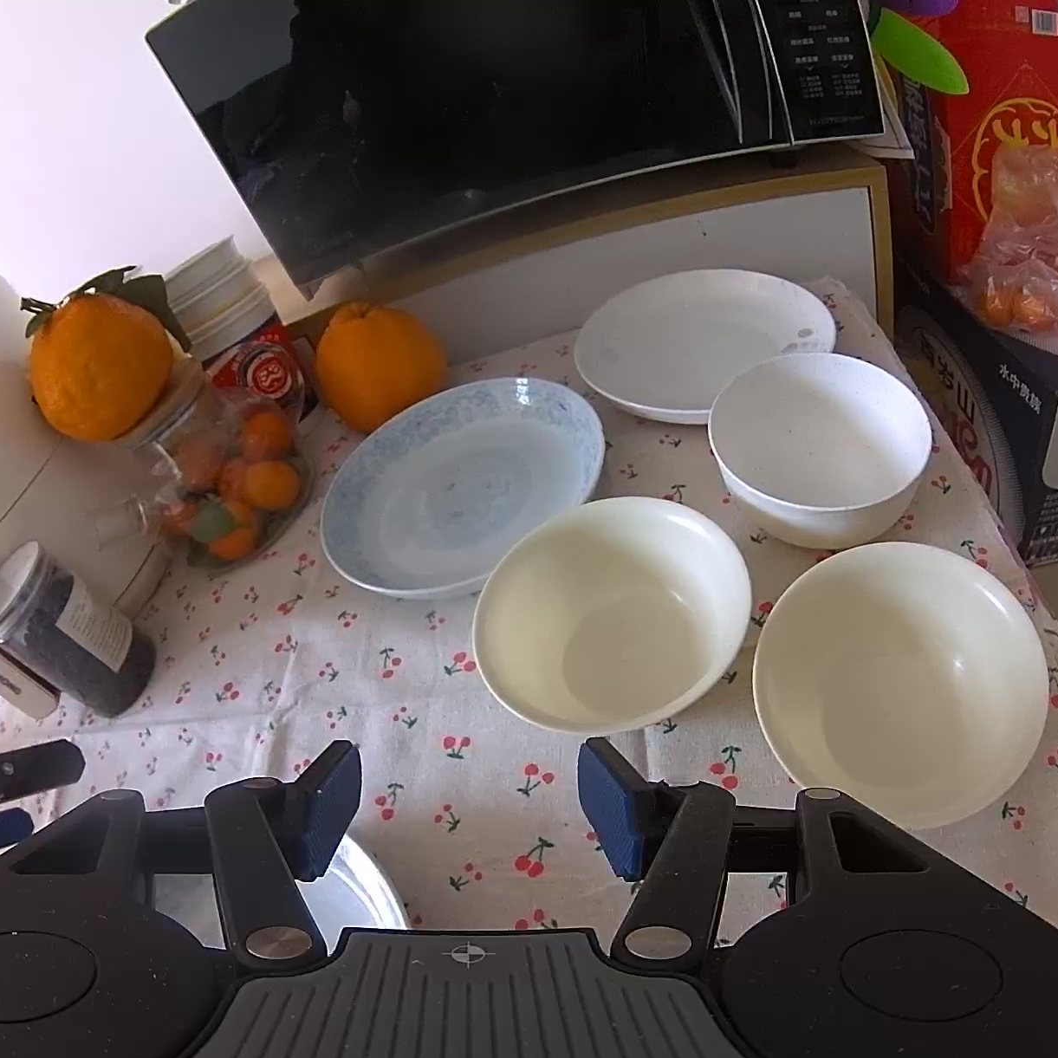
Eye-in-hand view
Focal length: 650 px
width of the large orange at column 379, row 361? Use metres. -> I'd say 0.089 metres.
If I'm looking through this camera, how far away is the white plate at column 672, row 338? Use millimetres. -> Around 428 millimetres.
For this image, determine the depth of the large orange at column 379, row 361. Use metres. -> Its depth is about 0.429 metres.
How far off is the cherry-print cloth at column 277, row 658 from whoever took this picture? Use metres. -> Approximately 0.378 metres.
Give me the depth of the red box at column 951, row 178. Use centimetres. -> 38.5 centimetres or so.
